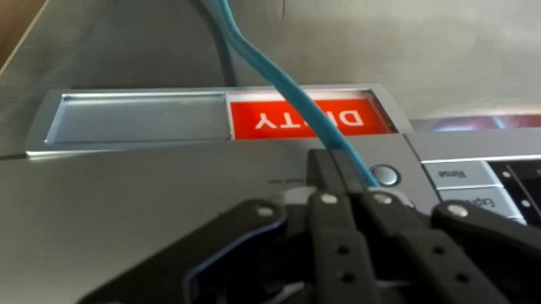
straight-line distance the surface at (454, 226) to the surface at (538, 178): 4 inches
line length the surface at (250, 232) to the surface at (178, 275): 1 inch
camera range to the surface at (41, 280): 6 inches
